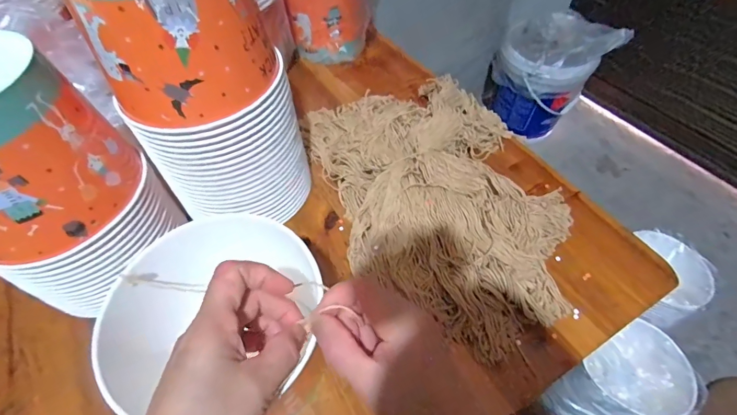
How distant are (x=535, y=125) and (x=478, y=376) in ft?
4.196

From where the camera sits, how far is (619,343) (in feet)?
2.111

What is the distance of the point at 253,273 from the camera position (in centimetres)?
23.9

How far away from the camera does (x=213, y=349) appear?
0.676ft

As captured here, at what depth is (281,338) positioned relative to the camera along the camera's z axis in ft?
0.764

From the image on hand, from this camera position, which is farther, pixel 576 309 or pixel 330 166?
pixel 330 166

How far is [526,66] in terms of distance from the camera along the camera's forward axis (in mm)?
1230

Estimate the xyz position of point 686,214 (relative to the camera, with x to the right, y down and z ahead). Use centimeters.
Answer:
(96.9, 2.0, 116.7)

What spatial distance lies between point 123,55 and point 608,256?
50.7 cm

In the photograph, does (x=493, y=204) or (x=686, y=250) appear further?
(x=686, y=250)

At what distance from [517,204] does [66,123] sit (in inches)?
17.50

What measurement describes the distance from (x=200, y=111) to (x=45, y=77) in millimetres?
115

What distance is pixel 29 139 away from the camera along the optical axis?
0.285m

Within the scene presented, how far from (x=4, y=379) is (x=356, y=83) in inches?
23.45

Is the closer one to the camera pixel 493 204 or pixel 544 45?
pixel 493 204

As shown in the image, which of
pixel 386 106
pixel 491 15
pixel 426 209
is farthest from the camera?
pixel 491 15

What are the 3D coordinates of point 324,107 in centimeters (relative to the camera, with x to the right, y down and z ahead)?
(-6.9, -15.7, 60.2)

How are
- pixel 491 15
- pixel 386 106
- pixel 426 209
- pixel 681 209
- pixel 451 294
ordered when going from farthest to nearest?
pixel 491 15 > pixel 681 209 > pixel 386 106 > pixel 426 209 > pixel 451 294

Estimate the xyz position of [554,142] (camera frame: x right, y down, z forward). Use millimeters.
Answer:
(716, -250, 1469)

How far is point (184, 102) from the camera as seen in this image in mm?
321

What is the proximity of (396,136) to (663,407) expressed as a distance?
1.925 ft

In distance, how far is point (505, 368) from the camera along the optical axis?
37.2 cm

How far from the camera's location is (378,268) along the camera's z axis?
42.5 centimetres
